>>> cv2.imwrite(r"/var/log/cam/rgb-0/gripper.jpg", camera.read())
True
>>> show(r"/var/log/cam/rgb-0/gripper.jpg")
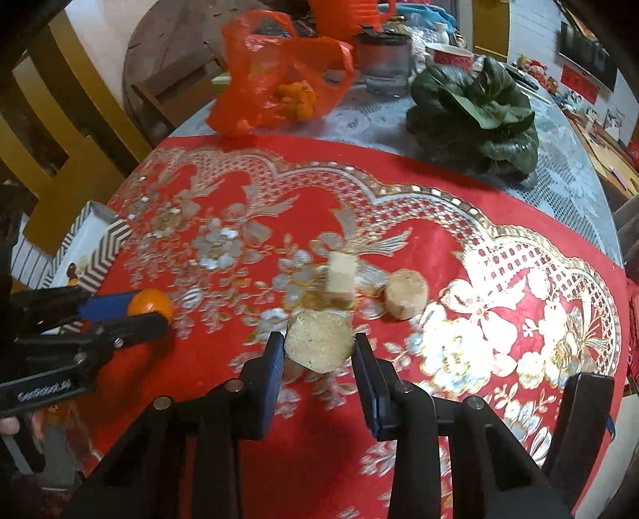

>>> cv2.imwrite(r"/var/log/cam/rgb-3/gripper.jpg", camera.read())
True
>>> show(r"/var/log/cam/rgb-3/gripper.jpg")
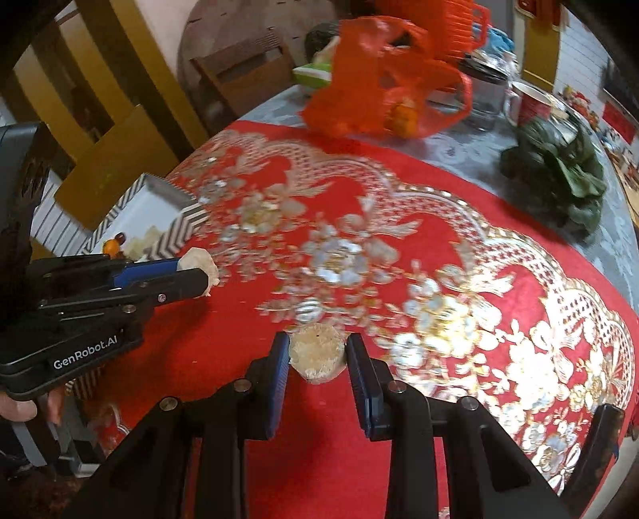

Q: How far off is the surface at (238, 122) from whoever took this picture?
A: Its depth is about 41cm.
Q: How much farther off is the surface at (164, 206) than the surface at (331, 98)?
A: 6cm more distance.
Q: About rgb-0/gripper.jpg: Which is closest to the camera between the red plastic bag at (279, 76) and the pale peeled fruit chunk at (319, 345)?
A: The pale peeled fruit chunk, it seems.
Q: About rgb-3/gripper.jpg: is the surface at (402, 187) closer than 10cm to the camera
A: No
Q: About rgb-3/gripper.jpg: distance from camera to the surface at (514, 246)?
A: It's about 18cm away.
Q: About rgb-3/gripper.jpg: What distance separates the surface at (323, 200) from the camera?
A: Depth: 25cm.
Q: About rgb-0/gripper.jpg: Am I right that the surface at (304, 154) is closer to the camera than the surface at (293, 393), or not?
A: No
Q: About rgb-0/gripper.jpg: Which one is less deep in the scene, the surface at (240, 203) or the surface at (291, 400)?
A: The surface at (291, 400), by the look of it.
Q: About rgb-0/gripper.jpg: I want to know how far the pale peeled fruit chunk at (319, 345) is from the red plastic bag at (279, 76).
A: Close to 27cm.
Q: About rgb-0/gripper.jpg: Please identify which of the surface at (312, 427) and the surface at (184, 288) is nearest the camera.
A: That would be the surface at (312, 427).
